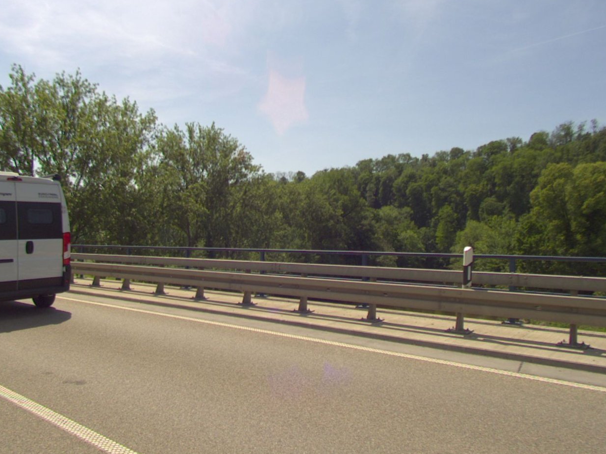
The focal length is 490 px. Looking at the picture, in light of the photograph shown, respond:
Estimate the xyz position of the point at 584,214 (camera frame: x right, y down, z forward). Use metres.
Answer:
(44.55, -1.92, 83.50)

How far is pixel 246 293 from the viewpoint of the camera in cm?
932

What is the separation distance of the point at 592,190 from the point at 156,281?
85496 millimetres

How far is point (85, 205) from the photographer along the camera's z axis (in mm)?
7805

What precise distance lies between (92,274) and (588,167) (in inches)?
3640

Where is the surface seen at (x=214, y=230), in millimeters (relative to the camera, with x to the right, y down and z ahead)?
(-12438, 449, 67365)

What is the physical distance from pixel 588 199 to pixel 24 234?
296ft

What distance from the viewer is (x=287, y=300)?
9948 mm

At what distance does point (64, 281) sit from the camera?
736 centimetres

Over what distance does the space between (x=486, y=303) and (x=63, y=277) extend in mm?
6139

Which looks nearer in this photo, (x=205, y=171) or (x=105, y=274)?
(x=105, y=274)

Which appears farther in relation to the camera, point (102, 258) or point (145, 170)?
point (145, 170)

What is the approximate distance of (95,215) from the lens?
782 cm

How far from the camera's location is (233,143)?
259 feet

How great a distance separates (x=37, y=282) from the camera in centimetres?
696

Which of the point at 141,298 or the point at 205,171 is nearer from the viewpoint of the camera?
the point at 141,298

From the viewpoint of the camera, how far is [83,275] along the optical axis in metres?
7.62

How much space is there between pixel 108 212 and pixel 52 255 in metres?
1.18

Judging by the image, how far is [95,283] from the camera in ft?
25.5

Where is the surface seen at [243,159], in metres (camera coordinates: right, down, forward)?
(-8.85, -9.69, 71.81)

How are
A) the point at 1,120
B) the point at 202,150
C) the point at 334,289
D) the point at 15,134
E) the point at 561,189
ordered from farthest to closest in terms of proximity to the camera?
the point at 561,189 > the point at 202,150 > the point at 1,120 > the point at 15,134 > the point at 334,289

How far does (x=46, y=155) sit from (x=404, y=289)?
1737 inches

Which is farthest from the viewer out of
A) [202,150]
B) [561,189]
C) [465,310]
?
[561,189]
